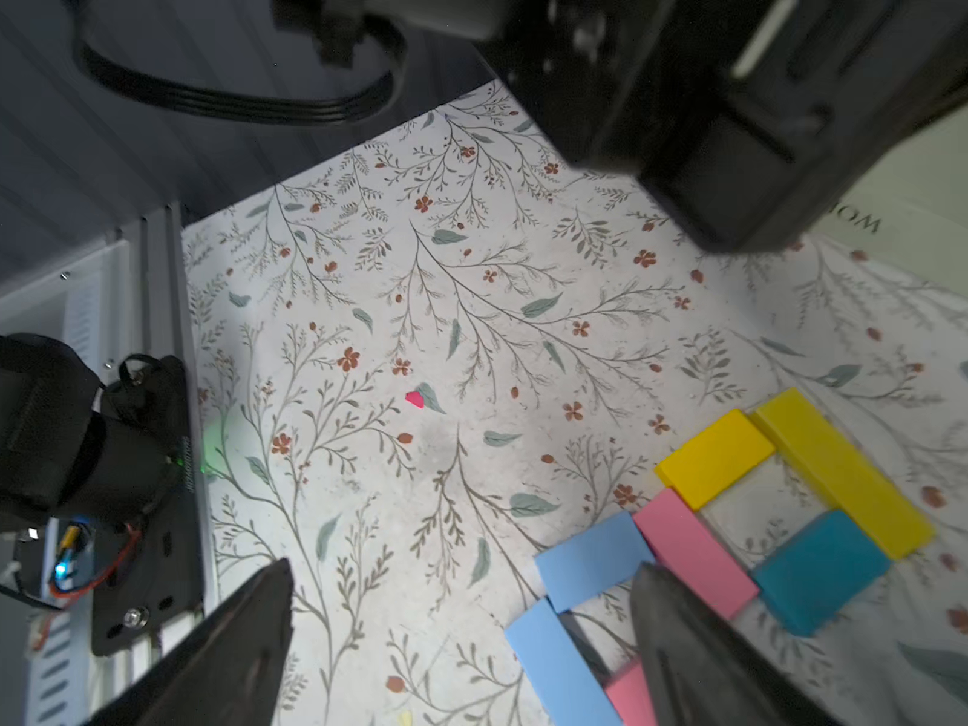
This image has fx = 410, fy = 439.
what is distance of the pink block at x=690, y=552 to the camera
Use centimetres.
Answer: 22.0 centimetres
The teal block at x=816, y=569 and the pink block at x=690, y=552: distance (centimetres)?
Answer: 5.9 centimetres
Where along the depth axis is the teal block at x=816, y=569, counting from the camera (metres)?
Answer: 0.208 metres
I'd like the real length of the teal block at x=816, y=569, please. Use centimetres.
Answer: 6.3 centimetres
